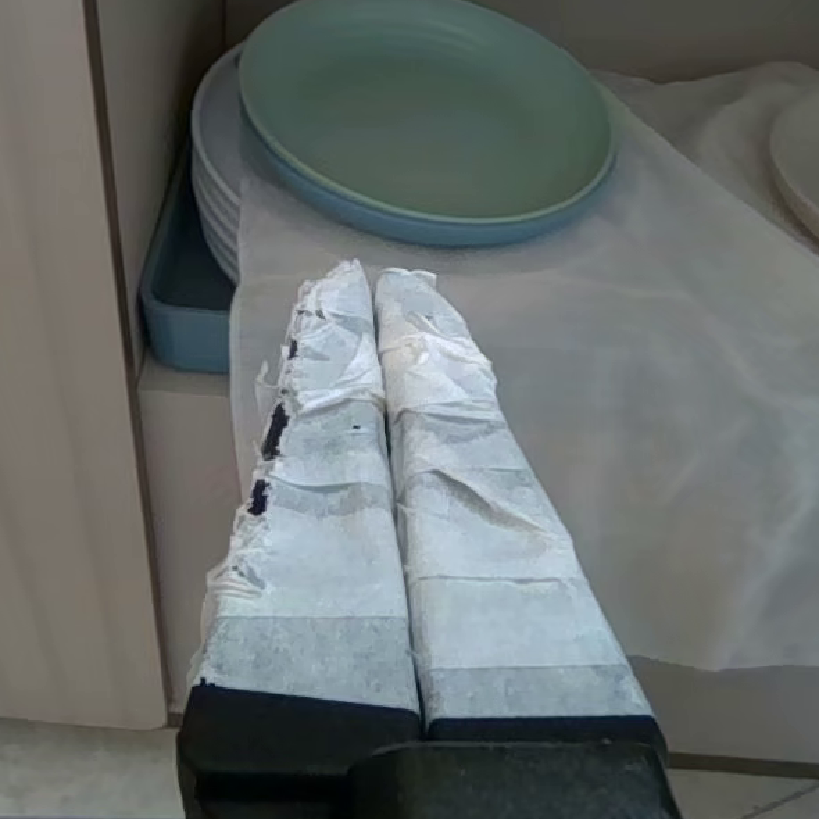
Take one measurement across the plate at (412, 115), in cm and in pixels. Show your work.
True span ~ 18.4 cm
Endpoints: (239, 75), (608, 160)
Span in pixels = sqrt((608 - 239)**2 + (160 - 75)**2) = 379 px
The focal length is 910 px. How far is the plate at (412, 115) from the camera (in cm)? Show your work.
Depth = focal length * true span / span in pixels = 910 * 18.4 / 379 = 44.2 cm
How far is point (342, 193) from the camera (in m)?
0.386
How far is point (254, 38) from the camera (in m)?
0.453
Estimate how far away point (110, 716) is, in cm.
59.6
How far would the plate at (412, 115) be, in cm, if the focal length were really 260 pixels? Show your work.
Depth = focal length * true span / span in pixels = 260 * 18.4 / 379 = 12.6 cm
